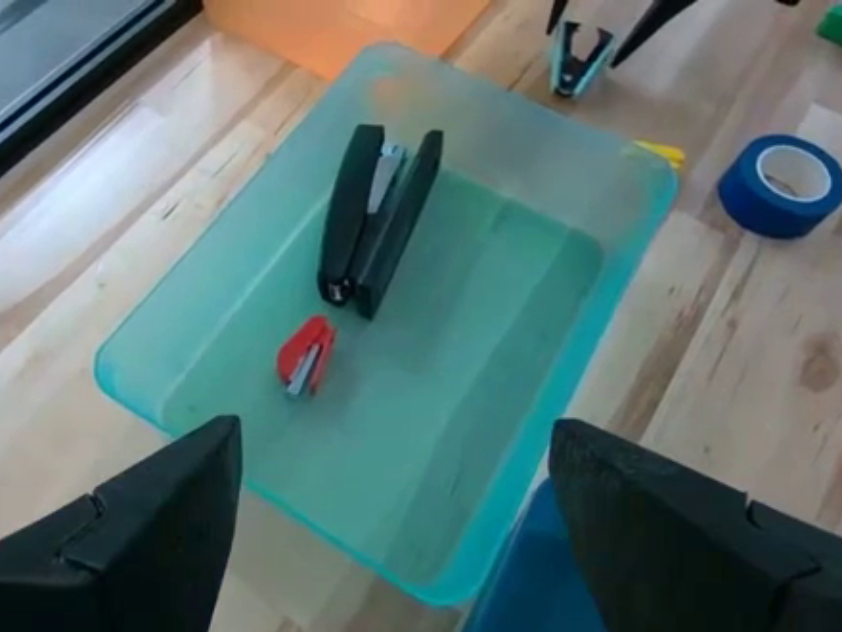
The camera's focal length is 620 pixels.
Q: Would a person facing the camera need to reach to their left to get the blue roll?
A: yes
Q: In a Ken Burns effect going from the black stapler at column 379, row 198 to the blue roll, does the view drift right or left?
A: right
